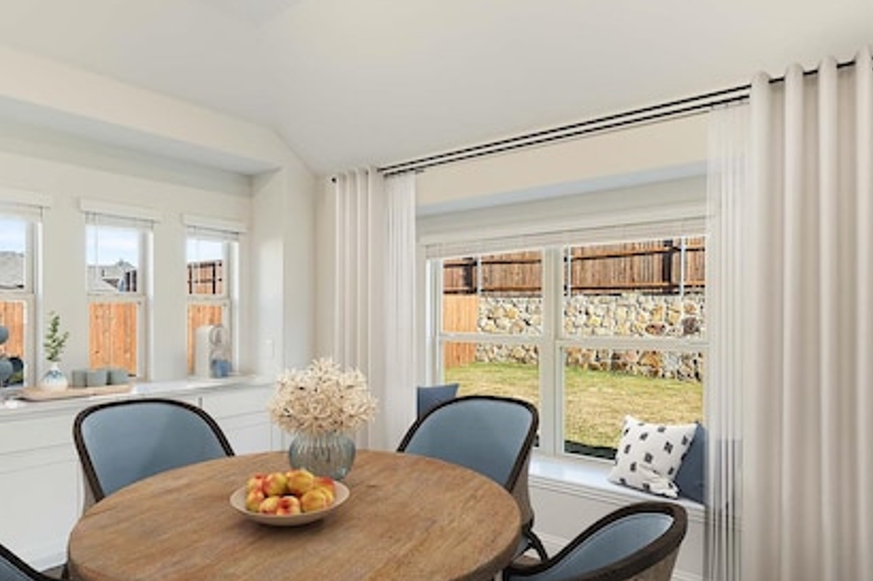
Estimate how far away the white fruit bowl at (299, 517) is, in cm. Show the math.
Opposite edges: (229, 503), (349, 496)
Actual size ≈ 30.7 cm
Size in the image = √((349 - 229)² + (503 - 496)²) = 120 px
Focal length ≈ 570 px
Distance from the camera = focal length · actual size / size in the image = 570 · 30.7 / 120 = 145.8 cm
